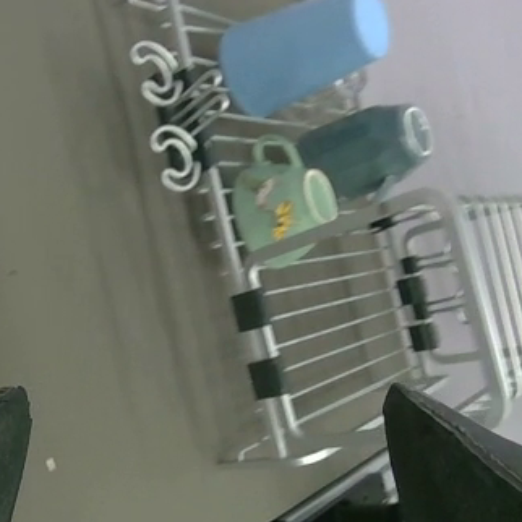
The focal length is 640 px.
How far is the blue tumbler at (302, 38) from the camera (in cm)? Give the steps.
Physical size ≈ 7.3 cm
Edge pixels: (291, 6), (321, 90)
Size in the image = √((321 - 291)² + (90 - 6)²) = 89 px
Distance from the camera = focal length × physical size / size in the image = 640 × 7.3 / 89 = 52.5 cm
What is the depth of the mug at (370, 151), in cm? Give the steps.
Physical size ≈ 7.4 cm
Edge pixels: (353, 113), (384, 183)
Size in the image = √((384 - 353)² + (183 - 113)²) = 77 px
Distance from the camera = focal length × physical size / size in the image = 640 × 7.4 / 77 = 61.5 cm
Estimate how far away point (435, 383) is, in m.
0.700
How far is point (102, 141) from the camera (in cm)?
51.3
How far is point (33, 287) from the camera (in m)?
0.438
